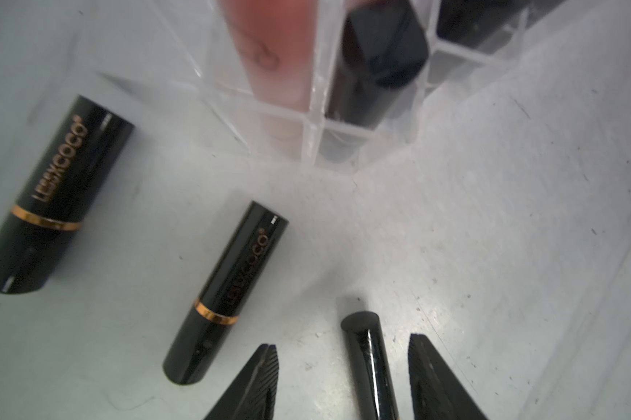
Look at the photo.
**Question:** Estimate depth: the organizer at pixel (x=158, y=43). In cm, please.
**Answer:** 11.2 cm.

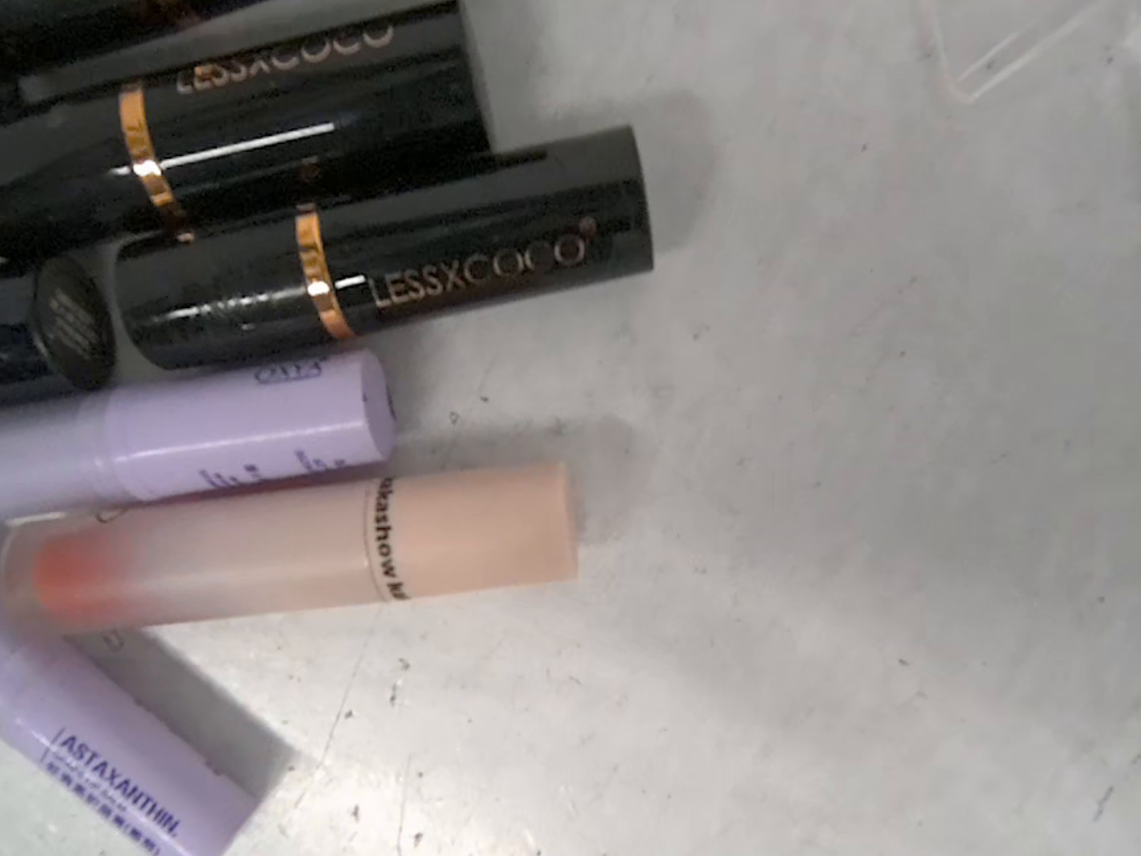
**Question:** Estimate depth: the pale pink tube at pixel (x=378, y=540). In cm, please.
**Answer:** 13.9 cm.

